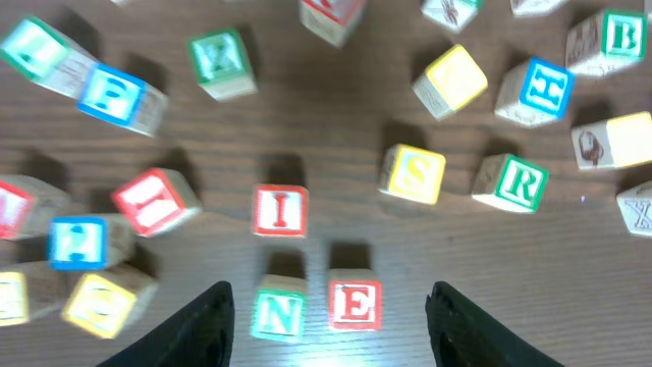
- end effector lateral offset to the yellow cube seen at x=413, y=167: right: 5.2cm
- fingertip-to-green cube seen at x=218, y=51 lateral offset: left: 6.5cm
- axial distance tip to the yellow cube seen at x=413, y=167: 11.4cm
- TCP to the green cube seen at x=218, y=51 along tool axis: 13.9cm
